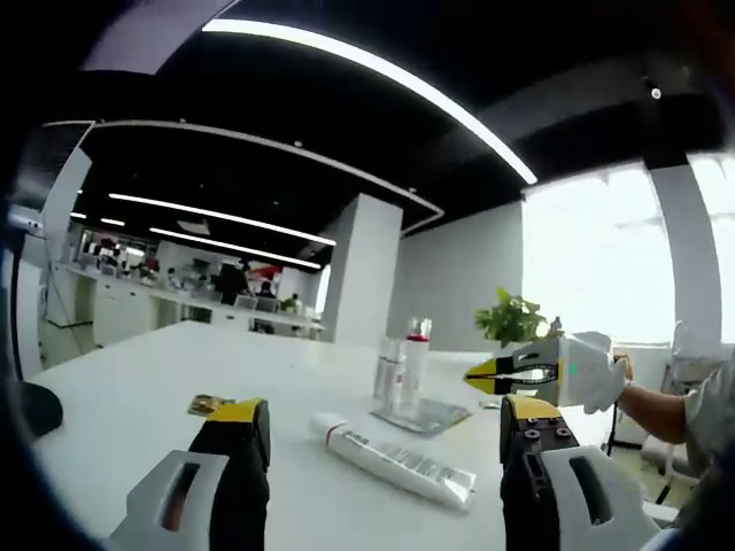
<question>At what distance from the camera does the silver tray located at (420, 416) appear in m? Answer in a sentence.</question>
<answer>From the lens, the silver tray located at (420, 416) is about 0.36 metres away.</answer>
<question>Does the point at (453, 316) or the point at (493, 172) sit farther from the camera? Answer in a sentence.</question>
<answer>Between the point at (453, 316) and the point at (493, 172), the greater distance from the camera belongs to the point at (453, 316).</answer>
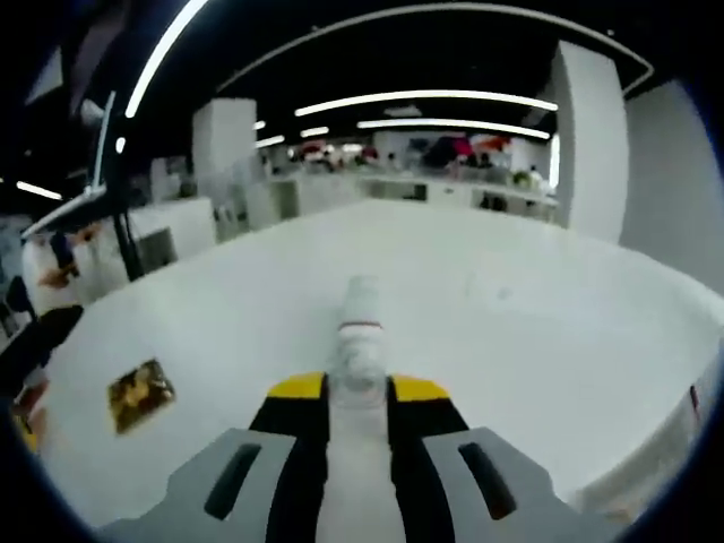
<question>At what distance from the camera does the white table located at (532, 327) appear in m? Answer in a sentence.</question>
<answer>From the lens, the white table located at (532, 327) is about 0.18 metres away.</answer>
<question>Does the point at (300, 359) or the point at (200, 187) sit farther from the camera? Answer in a sentence.</question>
<answer>Between the point at (300, 359) and the point at (200, 187), the greater distance from the camera belongs to the point at (200, 187).</answer>
